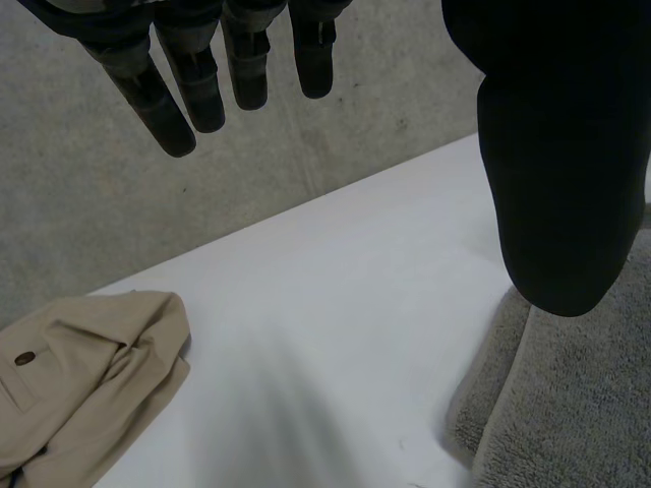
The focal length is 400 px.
Prompt: What is the distance between the camera and the beige garment @ (82, 377), in inches?
Response: Roughly 13.0 inches

Prompt: What is the distance between the camera and the point at (284, 34), in inches?
Response: Roughly 24.7 inches

Prompt: What is the distance between the camera and the point at (199, 406), in inches?
Response: Roughly 13.0 inches

Prompt: What is the distance between the camera and the point at (74, 332), in inches?
Response: Roughly 14.5 inches

Prompt: What is the distance between the camera and the point at (15, 351), in inches?
Response: Roughly 13.8 inches

Prompt: What is the distance between the camera and the point at (34, 341), in inches?
Response: Roughly 14.2 inches

Prompt: Tell me how far into the scene the point at (18, 16) sits, measured from the camera. I need it in inches.
Response: Roughly 19.5 inches

Prompt: Is the point at (15, 51) less than 30 inches from the camera? Return a boolean.
Response: True

